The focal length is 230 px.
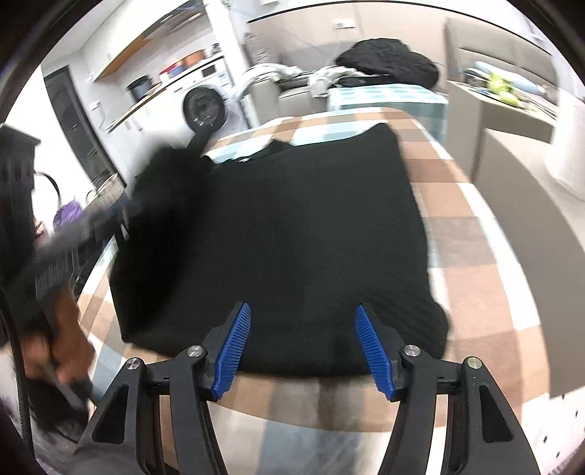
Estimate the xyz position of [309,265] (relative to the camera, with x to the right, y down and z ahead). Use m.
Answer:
(0.007, 0.012, 0.197)

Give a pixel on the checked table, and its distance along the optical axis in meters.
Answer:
[460, 205], 0.213 meters

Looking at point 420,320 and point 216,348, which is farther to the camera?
point 420,320

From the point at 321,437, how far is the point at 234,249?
192mm

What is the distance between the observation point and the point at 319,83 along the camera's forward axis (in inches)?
58.50

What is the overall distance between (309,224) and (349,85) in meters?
1.797

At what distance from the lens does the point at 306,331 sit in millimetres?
155

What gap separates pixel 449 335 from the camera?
130mm

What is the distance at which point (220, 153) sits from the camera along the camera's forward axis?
48.6 centimetres

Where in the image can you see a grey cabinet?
(519, 164)

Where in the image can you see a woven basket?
(109, 186)

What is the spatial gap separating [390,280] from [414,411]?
0.418 ft

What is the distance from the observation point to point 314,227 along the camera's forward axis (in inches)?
8.92

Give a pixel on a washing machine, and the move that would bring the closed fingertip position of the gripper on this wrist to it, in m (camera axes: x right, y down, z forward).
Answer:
(204,110), offset (-1.056, -1.560, 1.770)

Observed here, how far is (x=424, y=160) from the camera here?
28.6 centimetres

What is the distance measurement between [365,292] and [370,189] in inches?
5.34

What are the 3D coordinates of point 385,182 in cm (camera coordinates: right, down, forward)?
(9.9, -8.2, 24.6)

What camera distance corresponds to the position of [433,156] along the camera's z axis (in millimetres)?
291

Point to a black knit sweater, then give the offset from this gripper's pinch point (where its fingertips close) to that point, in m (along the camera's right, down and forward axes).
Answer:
(311,237), offset (0.008, -0.050, 0.089)

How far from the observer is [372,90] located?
116.4 centimetres

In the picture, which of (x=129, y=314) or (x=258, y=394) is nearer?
(x=258, y=394)

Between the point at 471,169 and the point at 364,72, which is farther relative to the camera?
the point at 364,72
